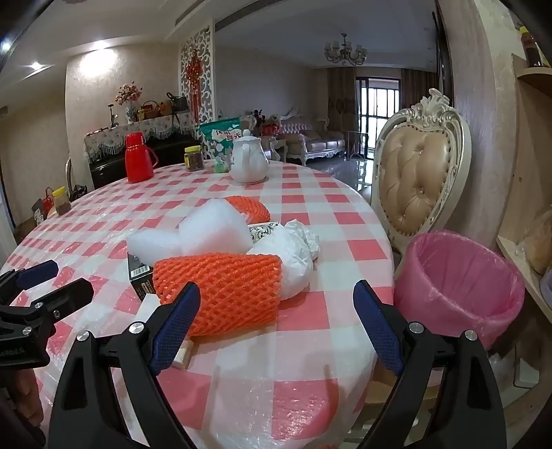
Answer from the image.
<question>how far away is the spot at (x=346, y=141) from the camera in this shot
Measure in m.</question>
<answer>5.08 m.</answer>
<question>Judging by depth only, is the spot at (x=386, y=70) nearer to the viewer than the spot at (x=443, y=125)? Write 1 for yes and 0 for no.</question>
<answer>0</answer>
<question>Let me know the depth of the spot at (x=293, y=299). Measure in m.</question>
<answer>0.24 m.</answer>
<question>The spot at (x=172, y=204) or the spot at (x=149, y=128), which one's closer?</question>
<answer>The spot at (x=172, y=204).</answer>
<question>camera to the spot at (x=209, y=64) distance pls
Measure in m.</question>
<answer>1.94 m.</answer>
